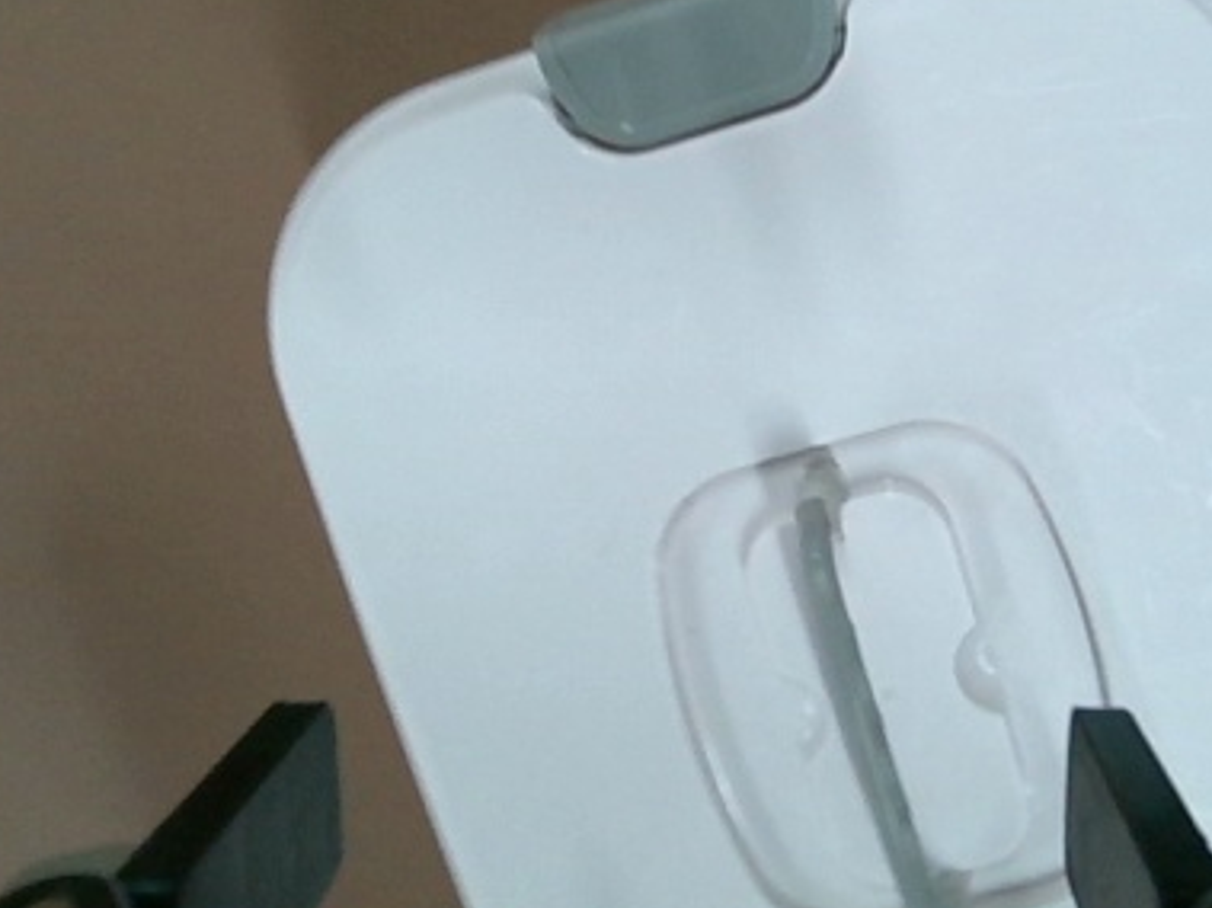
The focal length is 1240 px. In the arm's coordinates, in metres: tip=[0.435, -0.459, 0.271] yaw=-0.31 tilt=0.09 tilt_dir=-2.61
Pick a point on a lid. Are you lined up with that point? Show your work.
Lid: at (839, 436)
Going straight down, the gripper lands at: (768, 494)
Error right in the image ≈ 0.017 m
Error up in the image ≈ 0.014 m
Image right, in the arm's axes = (cos(yaw), sin(yaw)) = (cos(-0.31), sin(-0.31)) = (0.952, -0.305)
Image up, in the arm's axes = (-sin(yaw), cos(yaw)) = (0.305, 0.952)
Move = error right × image right + error up × image up = 0.017 × (0.952, -0.305) + 0.014 × (0.305, 0.952) = (0.020, 0.008) m
Target = tip + move = (0.435, -0.459) + (0.020, 0.008) = (0.455, -0.451) m
Length of the move = √(0.020² + 0.008²) = 0.022 m
Lined up (within 0.02 m)? 0.022 ≥ 0.02, so no
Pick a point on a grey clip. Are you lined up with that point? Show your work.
Grey clip: at (724, 43)
Going straight down, the gripper lands at: (768, 494)
Error right in the image ≈ -0.006 m
Error up in the image ≈ 0.101 m
Image right, in the arm's axes = (cos(yaw), sin(yaw)) = (cos(-0.31), sin(-0.31)) = (0.952, -0.305)
Image up, in the arm's axes = (-sin(yaw), cos(yaw)) = (0.305, 0.952)
Move = error right × image right + error up × image up = -0.006 × (0.952, -0.305) + 0.101 × (0.305, 0.952) = (0.025, 0.098) m
Target = tip + move = (0.435, -0.459) + (0.025, 0.098) = (0.460, -0.361) m
Length of the move = √(0.025² + 0.098²) = 0.101 m
Lined up (within 0.02 m)? 0.101 ≥ 0.02, so no
